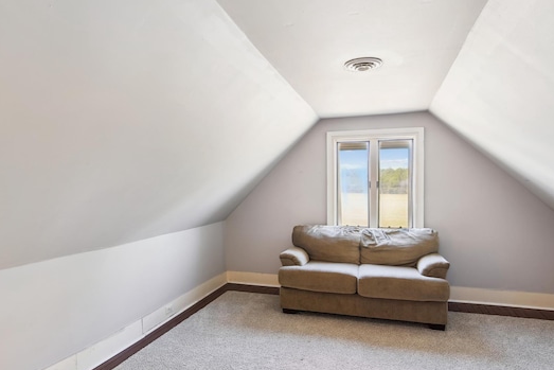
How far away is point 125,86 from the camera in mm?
1421

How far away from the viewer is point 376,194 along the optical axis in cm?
406

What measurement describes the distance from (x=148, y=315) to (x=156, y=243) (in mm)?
652

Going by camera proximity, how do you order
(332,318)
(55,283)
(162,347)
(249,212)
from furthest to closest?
(249,212)
(332,318)
(162,347)
(55,283)

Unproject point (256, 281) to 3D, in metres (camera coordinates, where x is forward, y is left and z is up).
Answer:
(4.37, 0.27, -1.29)

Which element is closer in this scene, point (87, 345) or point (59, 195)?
point (59, 195)

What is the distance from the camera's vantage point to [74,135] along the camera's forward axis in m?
1.44

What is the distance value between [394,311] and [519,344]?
3.19ft

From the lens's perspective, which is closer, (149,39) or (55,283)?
(149,39)

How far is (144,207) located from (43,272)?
2.42ft

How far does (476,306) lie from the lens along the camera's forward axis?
3.55m

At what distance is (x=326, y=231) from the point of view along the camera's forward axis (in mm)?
3882

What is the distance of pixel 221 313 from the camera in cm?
340

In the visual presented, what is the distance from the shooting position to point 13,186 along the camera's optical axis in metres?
1.45

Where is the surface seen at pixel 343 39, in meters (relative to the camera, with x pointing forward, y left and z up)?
(1.82, -0.37, 0.80)

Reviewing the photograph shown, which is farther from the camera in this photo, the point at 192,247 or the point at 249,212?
the point at 249,212

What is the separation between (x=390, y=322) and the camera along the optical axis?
10.4ft

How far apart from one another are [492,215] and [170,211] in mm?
3362

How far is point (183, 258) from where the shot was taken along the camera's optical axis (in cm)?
355

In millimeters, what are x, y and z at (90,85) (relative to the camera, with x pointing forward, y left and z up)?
(1288, 742, 395)

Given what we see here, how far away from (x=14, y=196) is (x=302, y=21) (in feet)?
5.27

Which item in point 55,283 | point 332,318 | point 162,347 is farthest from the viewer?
point 332,318

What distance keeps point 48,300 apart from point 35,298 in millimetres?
89
